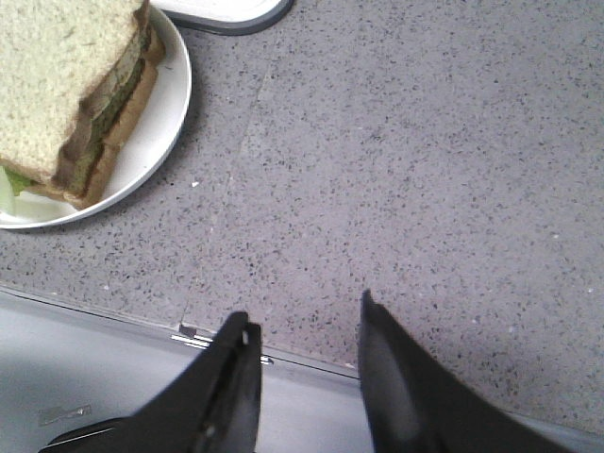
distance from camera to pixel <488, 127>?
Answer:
0.303 meters
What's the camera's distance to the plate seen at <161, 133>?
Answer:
0.291 meters
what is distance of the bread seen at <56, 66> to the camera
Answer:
0.275 meters
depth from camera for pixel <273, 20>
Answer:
0.334 meters
